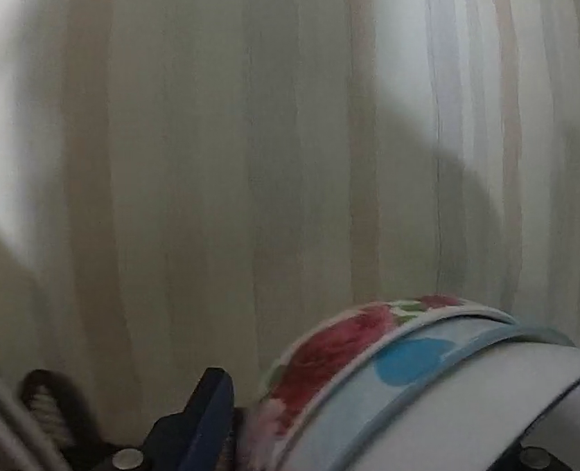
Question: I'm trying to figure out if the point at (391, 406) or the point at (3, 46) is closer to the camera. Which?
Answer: the point at (391, 406)

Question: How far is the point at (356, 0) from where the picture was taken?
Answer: ~0.140m

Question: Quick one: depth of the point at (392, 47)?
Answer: ~0.149m

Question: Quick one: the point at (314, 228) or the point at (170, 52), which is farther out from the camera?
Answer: the point at (314, 228)

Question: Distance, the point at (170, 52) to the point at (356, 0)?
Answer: ~0.071m

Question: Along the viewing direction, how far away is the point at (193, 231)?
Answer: ~0.131m

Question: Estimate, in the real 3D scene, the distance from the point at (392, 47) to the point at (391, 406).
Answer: ~0.130m

